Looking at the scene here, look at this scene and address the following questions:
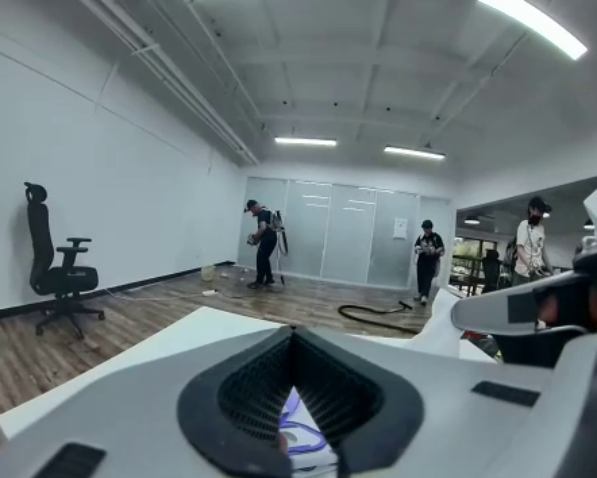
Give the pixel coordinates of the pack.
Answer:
[303,432]

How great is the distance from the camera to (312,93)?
327.1 cm

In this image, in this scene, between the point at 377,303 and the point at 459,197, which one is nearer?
the point at 377,303

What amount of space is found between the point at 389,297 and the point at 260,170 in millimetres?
4035

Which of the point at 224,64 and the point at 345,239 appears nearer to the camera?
the point at 224,64

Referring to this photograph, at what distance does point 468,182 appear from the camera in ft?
12.382

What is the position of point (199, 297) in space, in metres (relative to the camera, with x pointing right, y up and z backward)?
(-1.272, -0.769, -2.418)

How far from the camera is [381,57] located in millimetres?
2156

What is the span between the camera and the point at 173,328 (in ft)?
1.453

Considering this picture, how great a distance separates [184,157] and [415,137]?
467.7cm

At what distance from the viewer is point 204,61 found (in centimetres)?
205.1

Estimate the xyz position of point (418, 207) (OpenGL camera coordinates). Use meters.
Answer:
(2.768, 0.716, -4.331)

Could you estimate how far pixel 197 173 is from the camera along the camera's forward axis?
3.238 meters

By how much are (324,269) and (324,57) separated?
3969 millimetres

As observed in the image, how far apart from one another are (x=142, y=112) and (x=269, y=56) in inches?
77.92

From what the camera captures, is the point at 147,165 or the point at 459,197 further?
the point at 459,197

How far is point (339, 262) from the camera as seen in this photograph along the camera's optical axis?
451.9 cm

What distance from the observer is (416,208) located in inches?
170.37
